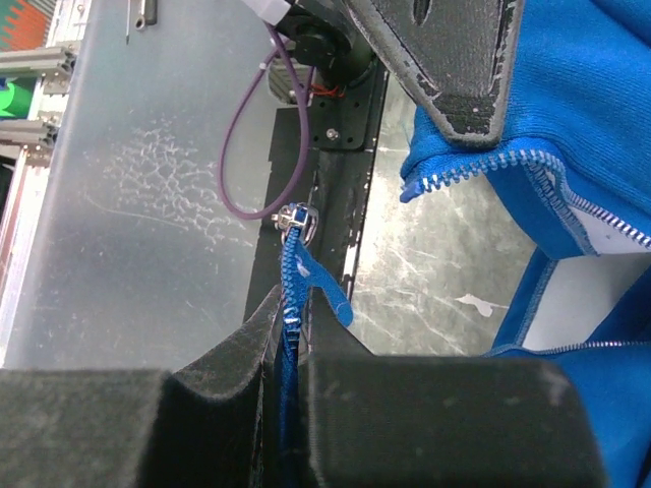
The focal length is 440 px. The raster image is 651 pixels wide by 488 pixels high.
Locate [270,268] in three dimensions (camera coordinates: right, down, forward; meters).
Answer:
(-0.062, 0.028, 0.490)

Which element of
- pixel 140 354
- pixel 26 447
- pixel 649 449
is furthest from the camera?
pixel 140 354

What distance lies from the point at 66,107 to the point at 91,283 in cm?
28.5

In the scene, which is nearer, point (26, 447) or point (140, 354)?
point (26, 447)

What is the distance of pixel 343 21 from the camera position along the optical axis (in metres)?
0.38

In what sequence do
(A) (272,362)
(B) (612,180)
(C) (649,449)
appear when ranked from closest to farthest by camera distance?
(A) (272,362) → (B) (612,180) → (C) (649,449)

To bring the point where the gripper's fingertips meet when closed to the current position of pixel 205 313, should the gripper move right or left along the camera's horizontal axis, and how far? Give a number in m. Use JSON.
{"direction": "left", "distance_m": 0.131}

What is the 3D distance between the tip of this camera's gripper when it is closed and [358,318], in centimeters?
31.0

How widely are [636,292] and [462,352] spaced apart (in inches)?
5.92

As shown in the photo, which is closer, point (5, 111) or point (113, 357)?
point (113, 357)

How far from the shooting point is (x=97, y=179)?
61.3 cm

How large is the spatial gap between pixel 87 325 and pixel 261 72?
399mm

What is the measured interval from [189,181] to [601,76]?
1.638 ft

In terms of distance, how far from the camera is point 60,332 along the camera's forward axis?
594 millimetres

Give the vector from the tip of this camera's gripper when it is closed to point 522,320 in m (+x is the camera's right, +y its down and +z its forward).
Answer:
(0.183, 0.050, 0.245)

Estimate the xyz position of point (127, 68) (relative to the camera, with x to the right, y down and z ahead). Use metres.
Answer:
(-0.286, -0.253, 0.626)

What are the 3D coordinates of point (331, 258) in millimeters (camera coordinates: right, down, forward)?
(5, 16, 471)

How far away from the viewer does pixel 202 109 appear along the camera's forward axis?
564 mm

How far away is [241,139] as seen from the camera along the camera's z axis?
20.99 inches

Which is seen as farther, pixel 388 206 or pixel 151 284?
pixel 151 284

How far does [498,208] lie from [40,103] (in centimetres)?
70.8

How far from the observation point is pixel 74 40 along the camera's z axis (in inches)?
26.85

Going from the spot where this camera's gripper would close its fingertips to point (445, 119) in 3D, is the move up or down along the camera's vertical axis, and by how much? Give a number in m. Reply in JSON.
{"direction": "up", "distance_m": 0.049}

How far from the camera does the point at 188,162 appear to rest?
55.9 cm

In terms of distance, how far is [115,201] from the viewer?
59.4 centimetres

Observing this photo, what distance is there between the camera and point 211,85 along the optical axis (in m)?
0.57

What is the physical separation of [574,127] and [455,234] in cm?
31.6
